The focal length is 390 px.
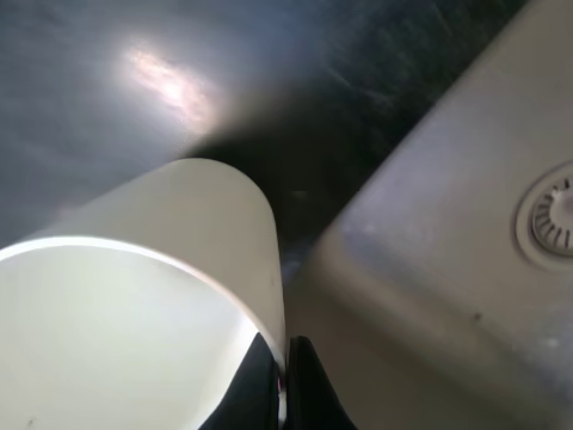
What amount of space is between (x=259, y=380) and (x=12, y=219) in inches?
7.14

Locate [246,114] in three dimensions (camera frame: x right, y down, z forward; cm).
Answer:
(-1.6, -3.9, 15.2)

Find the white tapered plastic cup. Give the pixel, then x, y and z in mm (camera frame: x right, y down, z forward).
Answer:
[140, 298], at (-46, 26, 122)

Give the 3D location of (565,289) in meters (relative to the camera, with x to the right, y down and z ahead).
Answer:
(0.244, 0.066, 0.343)

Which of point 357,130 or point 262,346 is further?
point 357,130

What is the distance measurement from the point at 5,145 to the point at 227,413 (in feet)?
0.578

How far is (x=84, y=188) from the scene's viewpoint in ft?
0.590

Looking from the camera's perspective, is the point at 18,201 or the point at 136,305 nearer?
the point at 136,305

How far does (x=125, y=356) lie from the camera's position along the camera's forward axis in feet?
0.359

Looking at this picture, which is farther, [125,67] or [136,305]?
[125,67]

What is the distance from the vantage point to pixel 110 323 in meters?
0.111

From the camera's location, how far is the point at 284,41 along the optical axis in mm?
138

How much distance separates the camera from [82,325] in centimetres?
10.4

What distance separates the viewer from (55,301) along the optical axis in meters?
0.098

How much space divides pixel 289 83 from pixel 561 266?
318 mm

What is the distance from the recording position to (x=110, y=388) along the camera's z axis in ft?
0.331

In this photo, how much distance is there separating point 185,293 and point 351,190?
75 millimetres

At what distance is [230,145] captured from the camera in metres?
0.159
